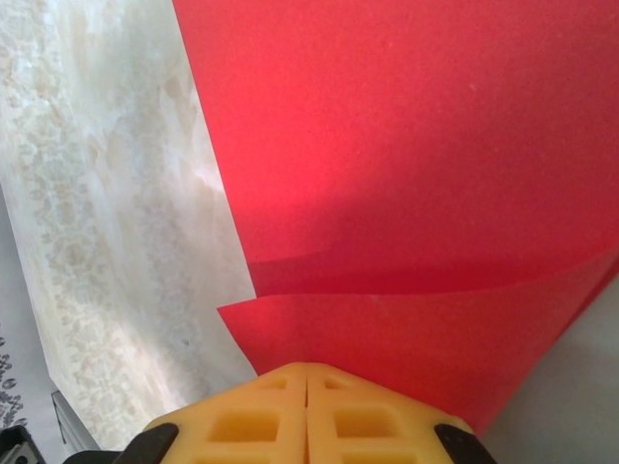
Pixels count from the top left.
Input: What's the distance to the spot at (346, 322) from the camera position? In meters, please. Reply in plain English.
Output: From the viewpoint of this photo, the spot at (346, 322) is 0.086 metres away.
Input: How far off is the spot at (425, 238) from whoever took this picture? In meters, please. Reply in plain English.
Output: The spot at (425, 238) sits 0.075 metres from the camera.
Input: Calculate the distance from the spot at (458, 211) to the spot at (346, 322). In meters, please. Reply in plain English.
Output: Between the spot at (458, 211) and the spot at (346, 322), the distance is 0.034 metres.
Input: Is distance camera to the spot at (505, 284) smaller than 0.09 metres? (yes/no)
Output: Yes.
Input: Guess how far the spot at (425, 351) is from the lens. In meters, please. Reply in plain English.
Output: Measured from the camera, the spot at (425, 351) is 0.076 metres away.
